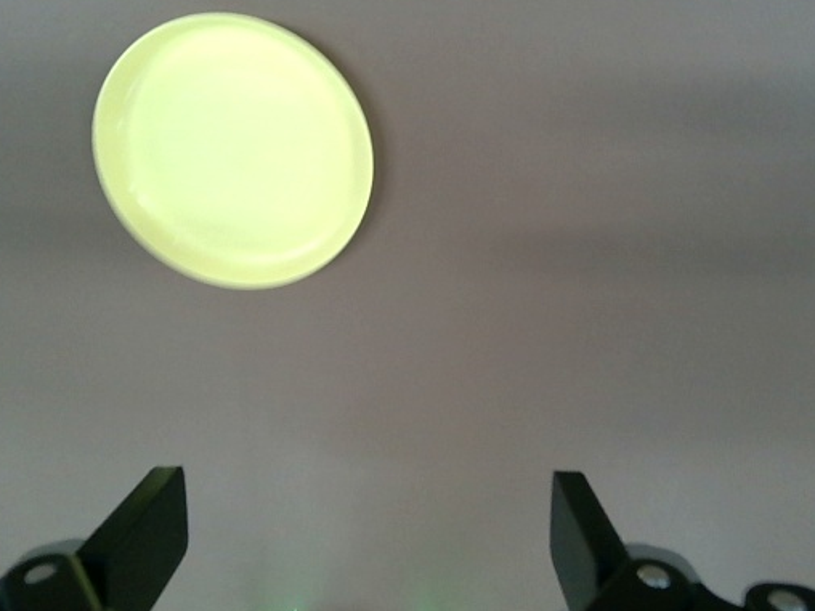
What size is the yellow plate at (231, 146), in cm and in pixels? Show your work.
Actual span ≈ 18.9 cm
Edges: (129, 48), (336, 254)
Apparent span = sqrt((336 - 129)^2 + (254 - 48)^2) = 292 px
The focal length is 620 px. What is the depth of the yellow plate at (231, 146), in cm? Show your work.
Distance from the camera = focal length * actual span / apparent span = 620 * 18.9 / 292 = 40.1 cm
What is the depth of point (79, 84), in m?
0.41
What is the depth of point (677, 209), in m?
0.44
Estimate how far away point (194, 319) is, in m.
0.49
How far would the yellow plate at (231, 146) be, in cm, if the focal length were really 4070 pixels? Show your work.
Distance from the camera = focal length * actual span / apparent span = 4070 * 18.9 / 292 = 263.4 cm
